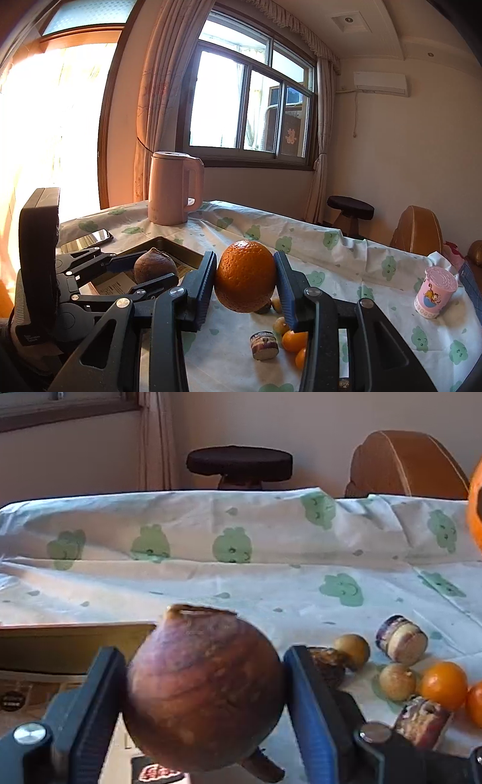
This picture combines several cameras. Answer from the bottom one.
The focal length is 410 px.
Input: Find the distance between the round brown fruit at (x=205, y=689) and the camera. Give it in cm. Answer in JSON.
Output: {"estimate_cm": 9.4}
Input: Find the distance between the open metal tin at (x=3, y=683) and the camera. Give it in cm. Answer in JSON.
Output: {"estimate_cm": 24.1}
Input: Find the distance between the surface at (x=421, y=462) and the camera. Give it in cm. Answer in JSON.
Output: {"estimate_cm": 132.8}
